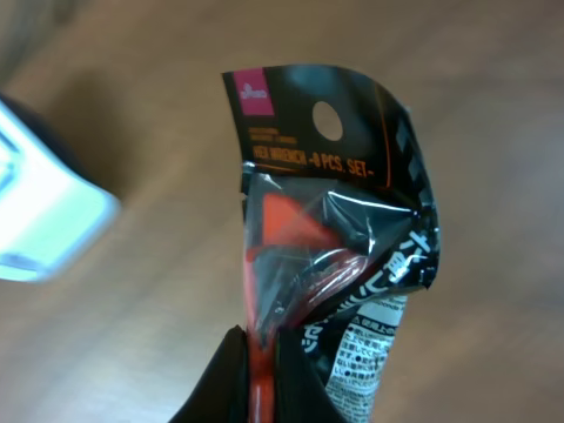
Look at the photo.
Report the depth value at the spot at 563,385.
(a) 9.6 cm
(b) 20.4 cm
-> b
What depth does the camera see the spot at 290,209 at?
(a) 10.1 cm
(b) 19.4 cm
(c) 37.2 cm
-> a
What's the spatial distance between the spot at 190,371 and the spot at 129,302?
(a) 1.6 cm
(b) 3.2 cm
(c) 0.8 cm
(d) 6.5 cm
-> d
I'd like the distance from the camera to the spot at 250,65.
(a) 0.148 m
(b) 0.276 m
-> b
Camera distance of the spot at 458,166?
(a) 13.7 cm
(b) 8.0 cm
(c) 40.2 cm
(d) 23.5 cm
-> d
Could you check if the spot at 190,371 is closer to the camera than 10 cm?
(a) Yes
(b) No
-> b
